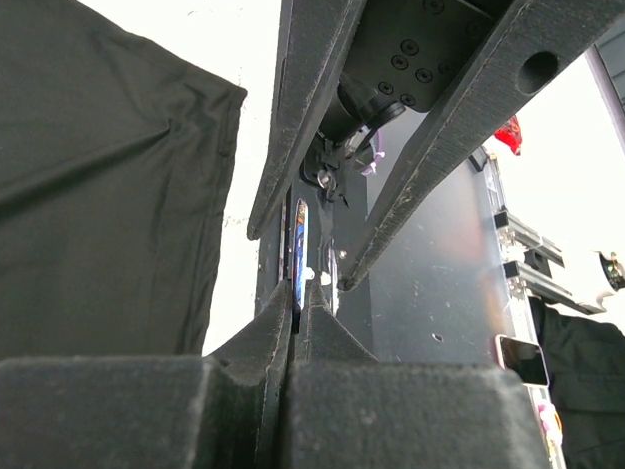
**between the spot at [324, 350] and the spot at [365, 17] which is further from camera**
the spot at [365, 17]

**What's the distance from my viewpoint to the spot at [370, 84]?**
15.2 centimetres

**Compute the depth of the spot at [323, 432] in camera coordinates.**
3.0 centimetres

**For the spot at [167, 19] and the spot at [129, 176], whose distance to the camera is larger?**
the spot at [167, 19]

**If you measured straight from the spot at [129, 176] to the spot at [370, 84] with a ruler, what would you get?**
26.3 centimetres

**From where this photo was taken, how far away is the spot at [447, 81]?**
13.5 centimetres

